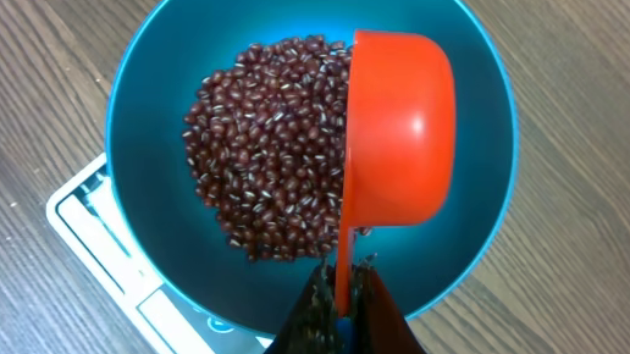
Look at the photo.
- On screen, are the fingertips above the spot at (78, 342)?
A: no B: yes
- B
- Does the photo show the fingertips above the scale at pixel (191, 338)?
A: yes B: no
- A
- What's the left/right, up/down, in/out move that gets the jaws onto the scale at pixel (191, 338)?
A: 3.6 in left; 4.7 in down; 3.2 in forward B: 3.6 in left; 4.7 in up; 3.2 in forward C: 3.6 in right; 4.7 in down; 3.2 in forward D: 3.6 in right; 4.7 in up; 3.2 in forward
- A
